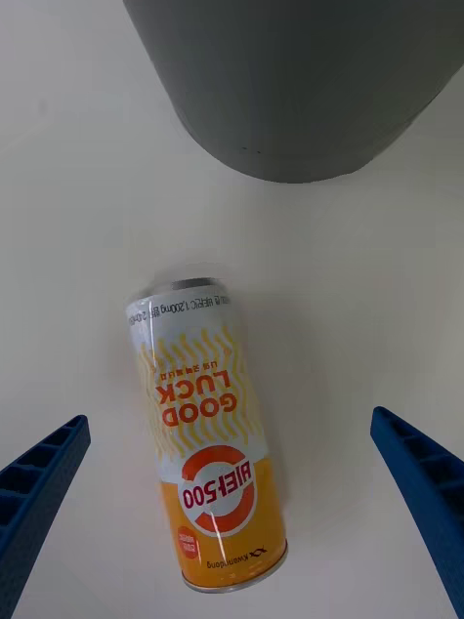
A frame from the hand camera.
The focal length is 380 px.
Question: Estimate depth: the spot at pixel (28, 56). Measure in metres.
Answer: Estimated at 0.246 m.

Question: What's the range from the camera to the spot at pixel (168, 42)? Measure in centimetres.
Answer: The depth is 14.1 cm.

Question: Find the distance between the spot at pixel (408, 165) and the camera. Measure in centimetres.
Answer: The depth is 22.4 cm.

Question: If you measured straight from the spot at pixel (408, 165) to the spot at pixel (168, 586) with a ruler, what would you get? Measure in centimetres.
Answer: 27.4 cm or so.

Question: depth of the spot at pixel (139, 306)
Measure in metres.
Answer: It's 0.175 m away.

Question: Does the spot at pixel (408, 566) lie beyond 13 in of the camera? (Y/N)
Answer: N

